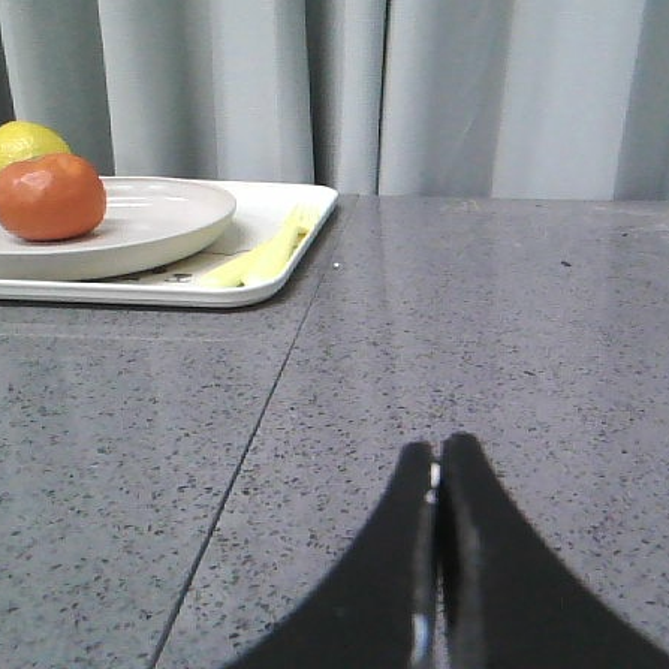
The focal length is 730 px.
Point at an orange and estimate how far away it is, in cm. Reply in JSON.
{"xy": [48, 196], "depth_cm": 49.5}
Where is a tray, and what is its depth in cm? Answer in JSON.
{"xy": [168, 286], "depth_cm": 43.2}
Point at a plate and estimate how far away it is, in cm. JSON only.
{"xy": [162, 220], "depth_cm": 58.3}
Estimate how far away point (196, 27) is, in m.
0.69
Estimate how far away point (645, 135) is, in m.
0.71
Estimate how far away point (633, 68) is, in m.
0.67
